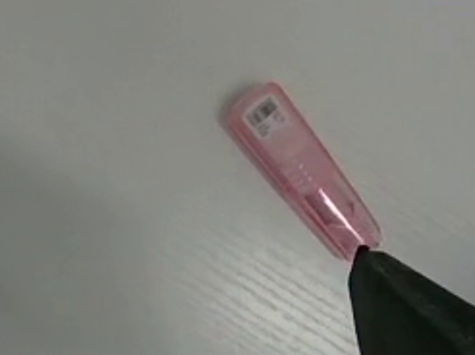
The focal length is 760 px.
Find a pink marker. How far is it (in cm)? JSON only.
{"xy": [302, 168], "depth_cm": 31.3}
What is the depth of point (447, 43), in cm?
33.8
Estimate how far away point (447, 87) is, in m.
0.34
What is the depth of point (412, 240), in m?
0.33
